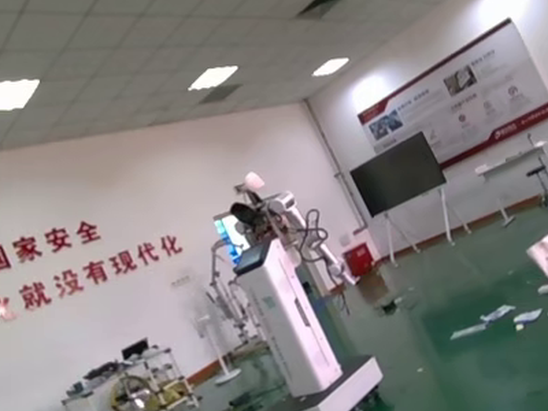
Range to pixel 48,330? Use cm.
585.9
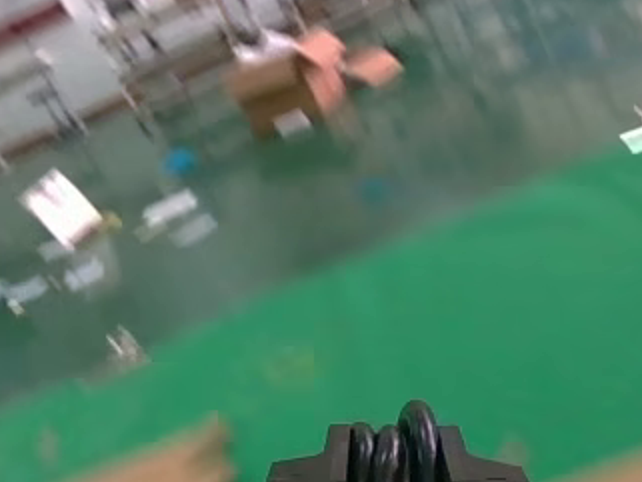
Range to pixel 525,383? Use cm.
52.1
